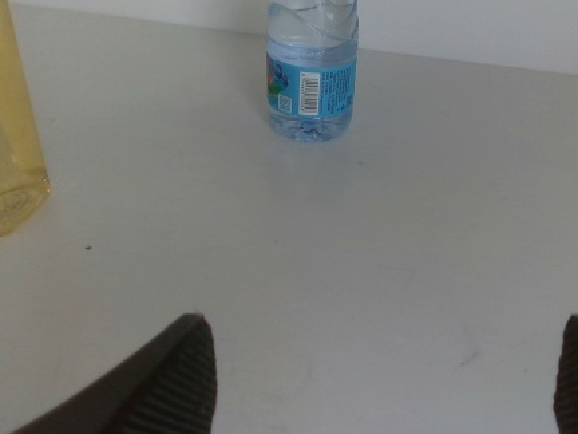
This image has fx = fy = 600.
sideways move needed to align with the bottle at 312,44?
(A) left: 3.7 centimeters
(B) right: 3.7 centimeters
(A) left: 3.7 centimeters
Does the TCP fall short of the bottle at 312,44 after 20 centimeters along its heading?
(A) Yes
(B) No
(A) Yes
